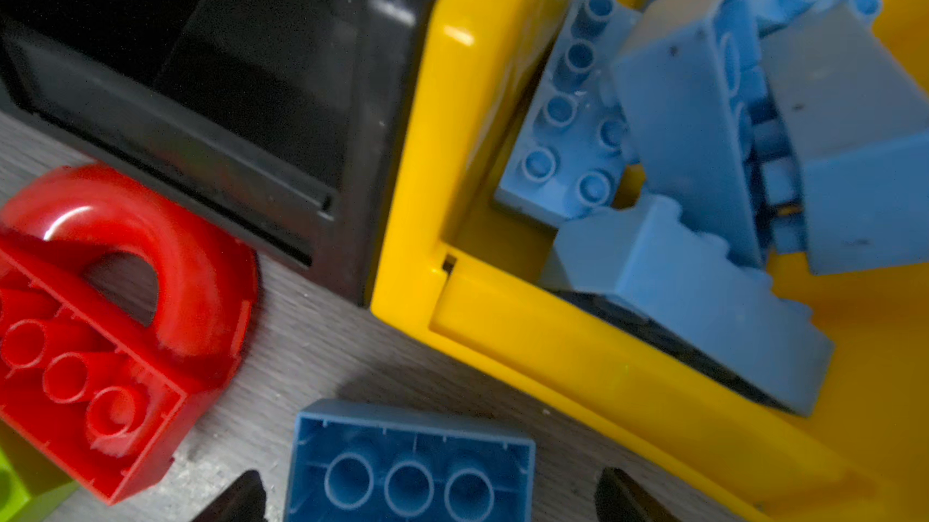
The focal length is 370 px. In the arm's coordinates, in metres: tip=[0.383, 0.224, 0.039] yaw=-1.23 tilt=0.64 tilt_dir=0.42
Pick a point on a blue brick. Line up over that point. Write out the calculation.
Blue brick: at (629, 256)
Where the gripper would land: (432, 484)
Offset right in the image ≈ 0.041 m
Offset up in the image ≈ 0.051 m
Image right, in the arm's axes = (cos(yaw), sin(yaw)) = (cos(-1.23), sin(-1.23)) = (0.334, -0.942)
Image up, in the arm's axes = (-sin(yaw), cos(yaw)) = (0.942, 0.334)
Move = offset right * image right + offset up * image up = 0.041 * (0.334, -0.942) + 0.051 * (0.942, 0.334) = (0.062, -0.022) m
Target = tip + move = (0.383, 0.224) + (0.062, -0.022) = (0.445, 0.202) m
Distance to move = sqrt(0.062^2 + (-0.022)^2) = 0.066 m
Lined up to begin with (within 0.02 m)? 0.066 >= 0.02, so no
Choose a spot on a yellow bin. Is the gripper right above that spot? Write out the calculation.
Yellow bin: at (857, 478)
Where the gripper would land: (432, 484)
Offset right in the image ≈ 0.086 m
Offset up in the image ≈ 0.010 m
Image right, in the arm's axes = (cos(yaw), sin(yaw)) = (cos(-1.23), sin(-1.23)) = (0.334, -0.942)
Image up, in the arm's axes = (-sin(yaw), cos(yaw)) = (0.942, 0.334)
Move = offset right * image right + offset up * image up = 0.086 * (0.334, -0.942) + 0.010 * (0.942, 0.334) = (0.038, -0.078) m
Target = tip + move = (0.383, 0.224) + (0.038, -0.078) = (0.421, 0.146) m
Distance to move = sqrt(0.038^2 + (-0.078)^2) = 0.087 m
Lined up (within 0.02 m)? 0.087 >= 0.02, so no
